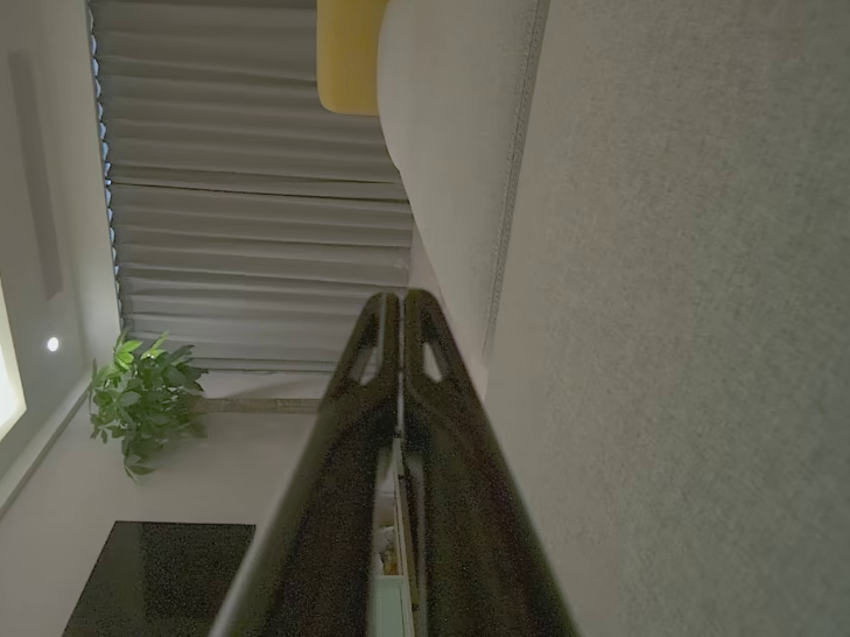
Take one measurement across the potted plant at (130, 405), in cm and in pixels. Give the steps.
Real size ≈ 61.6 cm
Opposite edges: (90, 405), (197, 405)
Apparent size = 197 - 90 = 107 px
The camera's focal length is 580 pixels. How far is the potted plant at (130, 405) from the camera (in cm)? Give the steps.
Depth = focal length × real size / apparent size = 580 × 61.6 / 107 = 333.9 cm
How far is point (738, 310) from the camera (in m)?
0.171
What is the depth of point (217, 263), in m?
4.015
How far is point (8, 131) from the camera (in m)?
3.121
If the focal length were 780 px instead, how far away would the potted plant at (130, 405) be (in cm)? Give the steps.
Depth = focal length × real size / apparent size = 780 × 61.6 / 107 = 449.0 cm
